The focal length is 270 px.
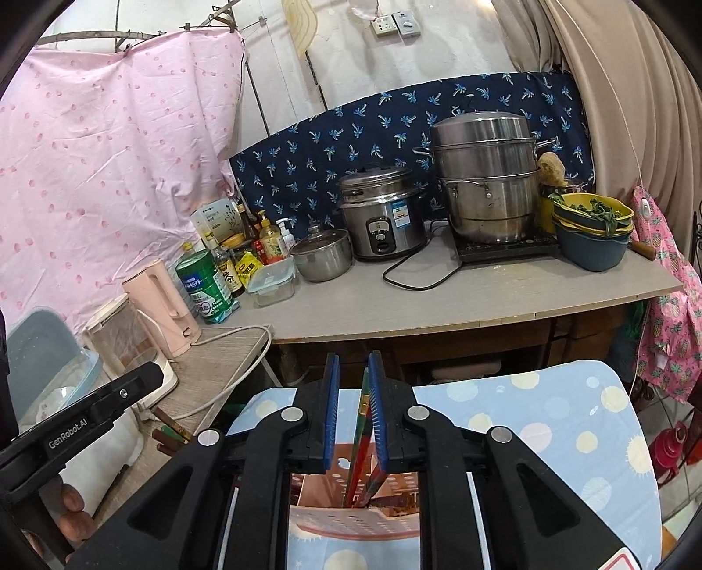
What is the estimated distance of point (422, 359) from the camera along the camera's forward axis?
0.679 metres

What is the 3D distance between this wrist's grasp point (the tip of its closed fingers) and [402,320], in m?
0.422

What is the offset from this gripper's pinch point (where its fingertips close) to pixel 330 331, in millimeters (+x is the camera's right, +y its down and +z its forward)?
(-49, 42, 449)

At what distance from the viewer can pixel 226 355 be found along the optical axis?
1.785 ft

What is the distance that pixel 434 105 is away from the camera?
2.433 ft

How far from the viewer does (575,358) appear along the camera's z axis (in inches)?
22.54

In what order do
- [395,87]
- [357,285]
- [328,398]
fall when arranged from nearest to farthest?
[328,398], [357,285], [395,87]

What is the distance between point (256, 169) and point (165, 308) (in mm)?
740

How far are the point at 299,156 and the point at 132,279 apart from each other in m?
0.759

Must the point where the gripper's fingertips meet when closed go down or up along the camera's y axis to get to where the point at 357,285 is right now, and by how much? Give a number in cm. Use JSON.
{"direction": "up", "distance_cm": 6.2}

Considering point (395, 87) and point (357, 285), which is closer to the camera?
point (357, 285)

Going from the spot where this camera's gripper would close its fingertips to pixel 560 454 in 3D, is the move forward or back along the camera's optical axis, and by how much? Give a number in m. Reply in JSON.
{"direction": "forward", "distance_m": 0.093}

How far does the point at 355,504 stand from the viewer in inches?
6.12

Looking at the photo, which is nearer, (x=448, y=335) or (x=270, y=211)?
(x=448, y=335)

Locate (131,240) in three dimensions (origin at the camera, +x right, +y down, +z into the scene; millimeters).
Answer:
(-655, -159, 596)

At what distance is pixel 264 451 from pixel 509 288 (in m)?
0.590

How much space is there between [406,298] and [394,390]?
524 millimetres

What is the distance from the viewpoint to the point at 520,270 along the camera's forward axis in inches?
22.13

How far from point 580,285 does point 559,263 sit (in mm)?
114

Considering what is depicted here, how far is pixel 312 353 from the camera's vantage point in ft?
2.541

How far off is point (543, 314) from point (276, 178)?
3.469 ft

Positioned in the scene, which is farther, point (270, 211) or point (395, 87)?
point (270, 211)

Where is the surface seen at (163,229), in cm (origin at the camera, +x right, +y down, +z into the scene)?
(-62.9, -21.8, 72.4)

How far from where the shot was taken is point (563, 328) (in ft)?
1.844

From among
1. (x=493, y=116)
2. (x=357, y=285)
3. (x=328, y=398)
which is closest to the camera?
(x=328, y=398)

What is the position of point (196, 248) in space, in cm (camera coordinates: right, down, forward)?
(-59.5, -17.5, 90.5)

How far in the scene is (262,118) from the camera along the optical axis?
984mm
